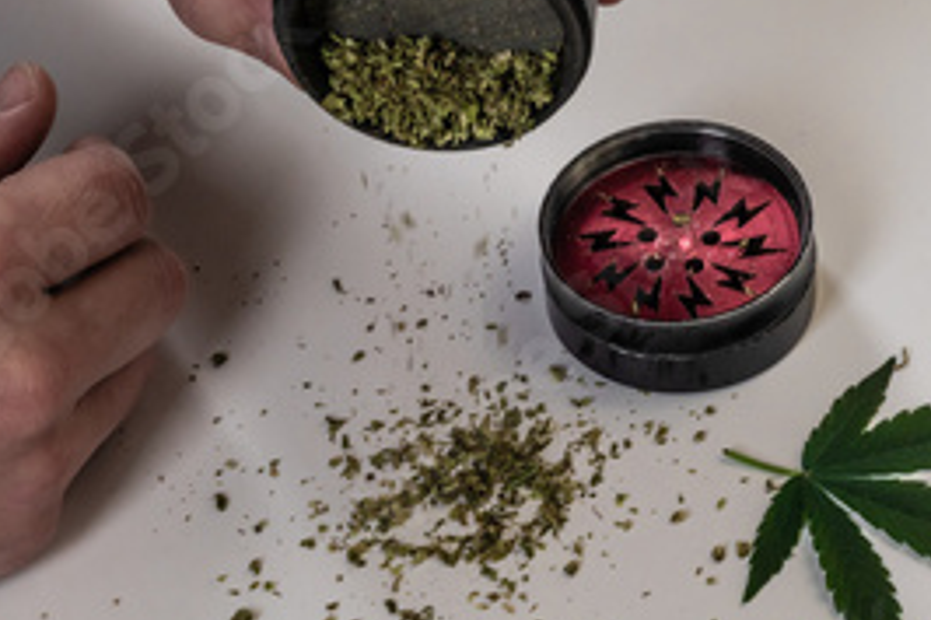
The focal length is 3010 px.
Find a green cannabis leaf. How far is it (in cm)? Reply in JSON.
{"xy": [915, 509], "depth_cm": 63.4}
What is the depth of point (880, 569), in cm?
62.7
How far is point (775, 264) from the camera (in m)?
0.670
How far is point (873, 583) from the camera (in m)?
0.625
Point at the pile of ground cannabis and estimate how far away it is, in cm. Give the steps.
Pixel: (467, 485)
Opposite edges: (355, 502), (603, 467)
Size in pixels = √((603 − 355)² + (502 − 467)²) = 250 px
Real size ≈ 5.5 cm
Distance = focal length × real size ÷ size in pixels = 3010 × 5.5 ÷ 250 = 66.2 cm
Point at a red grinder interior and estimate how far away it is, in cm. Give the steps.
Pixel: (677, 239)
Opposite edges: (554, 246), (799, 232)
Size in pixels = √((799 − 554)² + (246 − 232)²) = 245 px
Real size ≈ 5.5 cm
Distance = focal length × real size ÷ size in pixels = 3010 × 5.5 ÷ 245 = 67.6 cm
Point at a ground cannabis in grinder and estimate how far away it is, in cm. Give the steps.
Pixel: (435, 89)
Opposite edges: (330, 82), (551, 99)
Size in pixels = √((551 − 330)² + (99 − 82)²) = 222 px
Real size ≈ 4.6 cm
Distance = focal length × real size ÷ size in pixels = 3010 × 4.6 ÷ 222 = 62.4 cm
